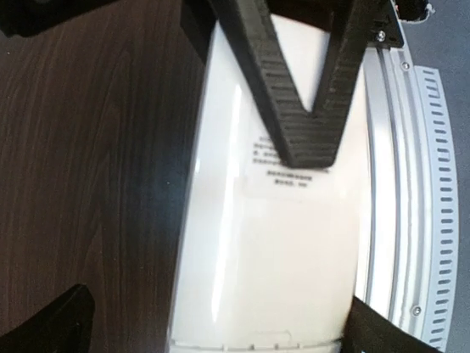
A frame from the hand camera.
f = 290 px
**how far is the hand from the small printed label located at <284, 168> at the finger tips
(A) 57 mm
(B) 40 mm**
(A) 57 mm

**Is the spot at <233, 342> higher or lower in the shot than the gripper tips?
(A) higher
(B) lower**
(B) lower

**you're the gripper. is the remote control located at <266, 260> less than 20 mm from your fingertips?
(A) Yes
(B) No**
(B) No

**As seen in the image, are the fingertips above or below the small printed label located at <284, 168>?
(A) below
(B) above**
(A) below

